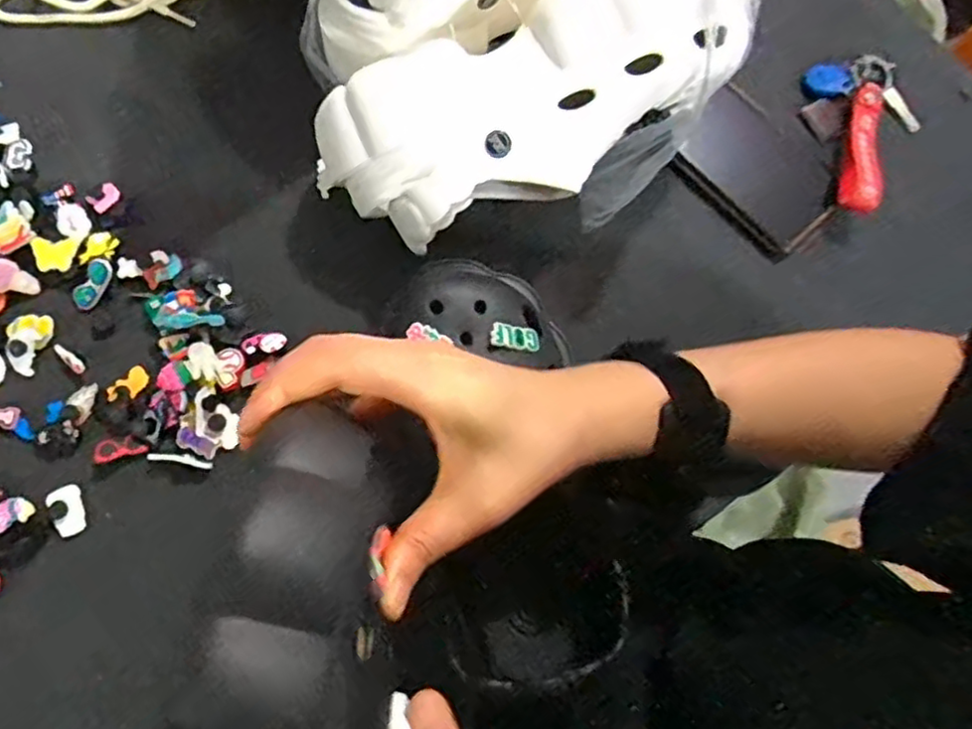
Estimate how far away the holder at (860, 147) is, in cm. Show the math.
Opposite edges: (873, 82), (856, 213)
Actual span ≈ 8.9 cm
Apparent span = √((873 - 856)² + (213 - 82)²) = 132 px
Focal length ≈ 670 px
Distance from the camera = focal length · actual span / apparent span = 670 · 8.9 / 132 = 45.2 cm
